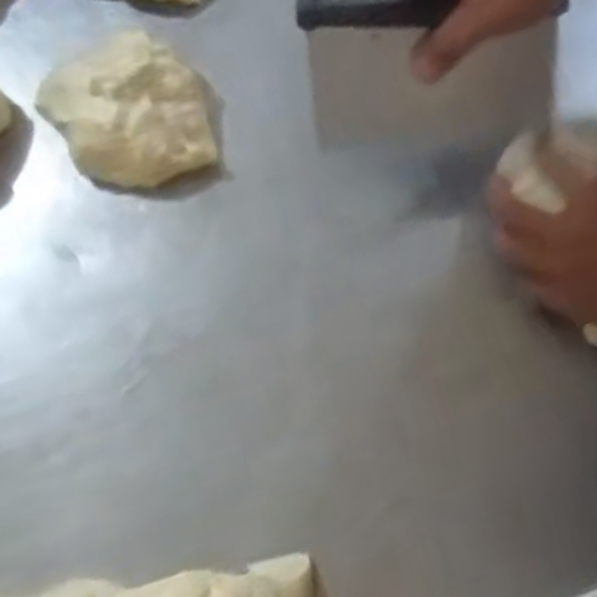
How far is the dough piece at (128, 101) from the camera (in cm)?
62.4
